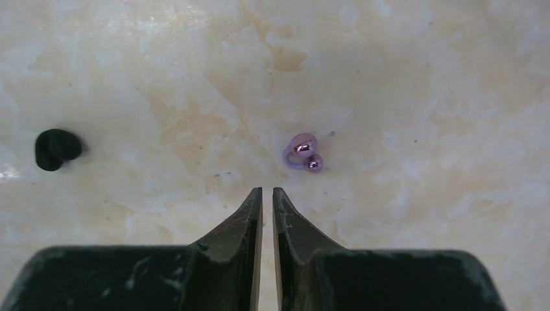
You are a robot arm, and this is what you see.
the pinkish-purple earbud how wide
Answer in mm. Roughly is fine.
22 millimeters
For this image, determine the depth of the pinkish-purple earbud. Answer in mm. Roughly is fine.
191 millimeters
